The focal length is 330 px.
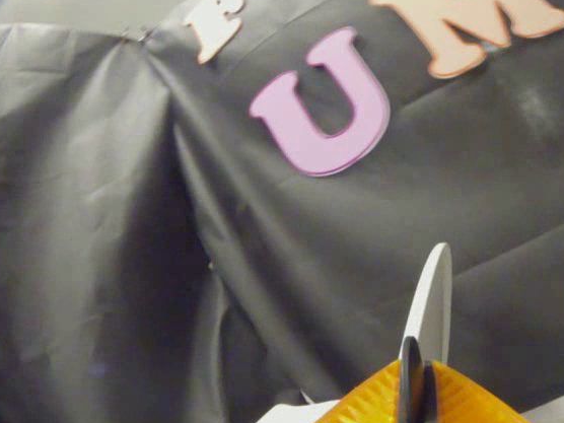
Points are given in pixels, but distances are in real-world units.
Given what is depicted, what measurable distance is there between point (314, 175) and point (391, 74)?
0.280 m

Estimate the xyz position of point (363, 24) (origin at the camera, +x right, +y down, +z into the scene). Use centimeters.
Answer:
(13.1, -47.2, 59.9)

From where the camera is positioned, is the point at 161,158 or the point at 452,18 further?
the point at 161,158

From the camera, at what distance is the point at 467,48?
0.465 m

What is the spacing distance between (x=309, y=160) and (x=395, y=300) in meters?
0.365

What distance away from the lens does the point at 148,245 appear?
0.678 metres

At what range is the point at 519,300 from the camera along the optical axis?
0.412m

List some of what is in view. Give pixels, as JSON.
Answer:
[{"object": "toilet lid", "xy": [431, 300]}]

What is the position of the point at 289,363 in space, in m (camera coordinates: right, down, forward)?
(-0.014, 0.352, 0.614)

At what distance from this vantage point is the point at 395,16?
0.554 metres

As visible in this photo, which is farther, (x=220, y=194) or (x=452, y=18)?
(x=220, y=194)

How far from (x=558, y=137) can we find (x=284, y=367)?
0.720m

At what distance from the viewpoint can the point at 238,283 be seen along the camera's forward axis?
73.7 centimetres

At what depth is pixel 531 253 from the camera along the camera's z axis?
15.85 inches

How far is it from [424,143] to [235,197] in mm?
468

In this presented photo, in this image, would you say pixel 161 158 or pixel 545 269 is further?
pixel 161 158

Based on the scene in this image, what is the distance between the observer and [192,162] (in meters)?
0.863

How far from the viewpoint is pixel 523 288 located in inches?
16.06
